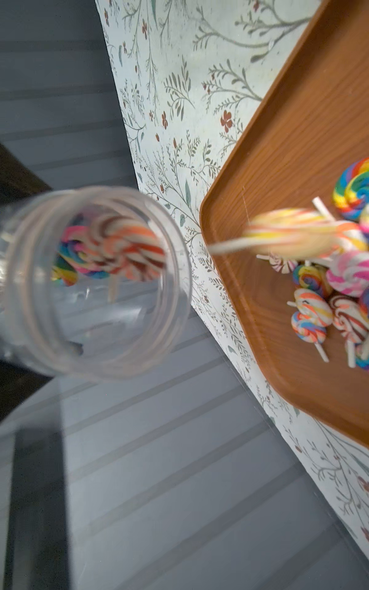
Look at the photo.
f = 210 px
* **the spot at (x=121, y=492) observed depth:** 25.8 cm
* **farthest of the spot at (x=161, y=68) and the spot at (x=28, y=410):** the spot at (x=28, y=410)
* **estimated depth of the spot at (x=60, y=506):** 25.2 cm
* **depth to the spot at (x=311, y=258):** 12.0 cm
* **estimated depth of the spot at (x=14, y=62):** 35.5 cm
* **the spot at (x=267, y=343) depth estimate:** 22.0 cm
